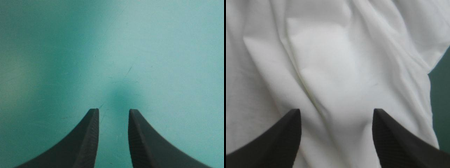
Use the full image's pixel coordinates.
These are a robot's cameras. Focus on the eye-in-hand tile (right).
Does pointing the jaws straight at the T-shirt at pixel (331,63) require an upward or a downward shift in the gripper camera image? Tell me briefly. Up in the wrist-cam view.
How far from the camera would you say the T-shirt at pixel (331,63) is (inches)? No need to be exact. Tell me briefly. That's 6in.
